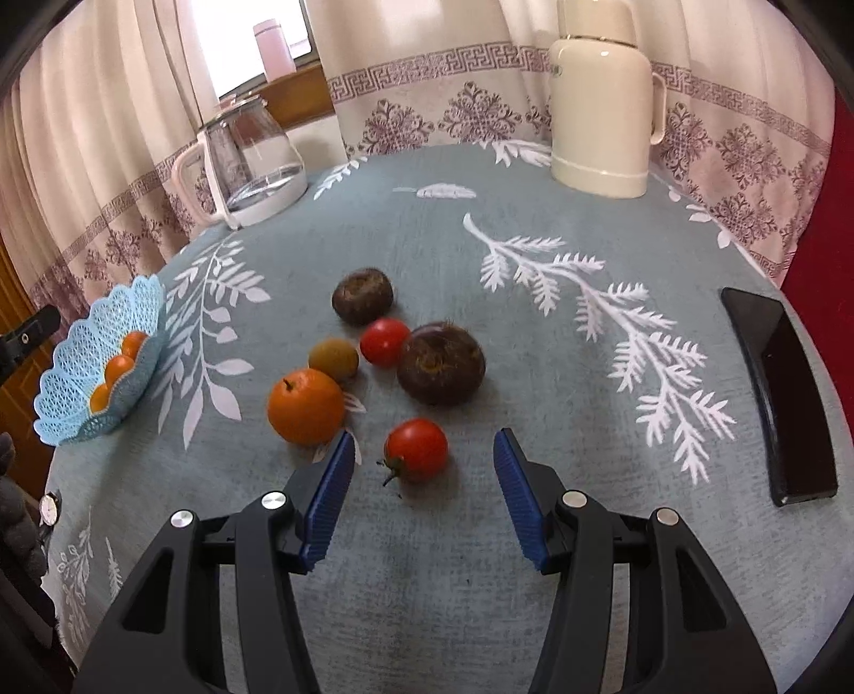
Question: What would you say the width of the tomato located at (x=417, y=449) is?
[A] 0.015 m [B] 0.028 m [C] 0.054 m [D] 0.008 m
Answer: [B]

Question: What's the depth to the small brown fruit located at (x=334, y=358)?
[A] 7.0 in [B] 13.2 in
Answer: [A]

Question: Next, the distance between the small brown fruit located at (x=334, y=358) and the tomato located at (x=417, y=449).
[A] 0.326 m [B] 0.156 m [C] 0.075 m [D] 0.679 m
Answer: [C]

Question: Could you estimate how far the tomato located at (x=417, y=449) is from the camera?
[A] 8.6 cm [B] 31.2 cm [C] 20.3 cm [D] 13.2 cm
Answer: [D]

